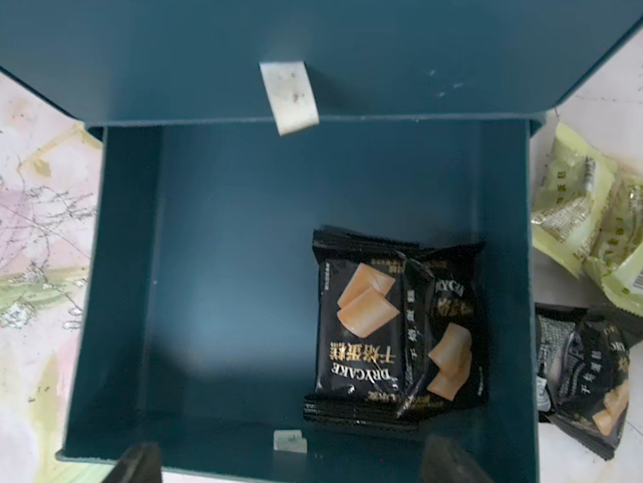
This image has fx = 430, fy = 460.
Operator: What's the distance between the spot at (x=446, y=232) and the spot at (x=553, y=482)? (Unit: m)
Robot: 0.166
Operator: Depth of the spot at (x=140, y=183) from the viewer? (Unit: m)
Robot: 0.225
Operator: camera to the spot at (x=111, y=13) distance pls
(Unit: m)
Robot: 0.104
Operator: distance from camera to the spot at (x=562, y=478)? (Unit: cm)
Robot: 28.4
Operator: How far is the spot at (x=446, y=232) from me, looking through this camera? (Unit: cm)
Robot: 24.0
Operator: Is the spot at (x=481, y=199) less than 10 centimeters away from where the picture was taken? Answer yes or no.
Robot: No
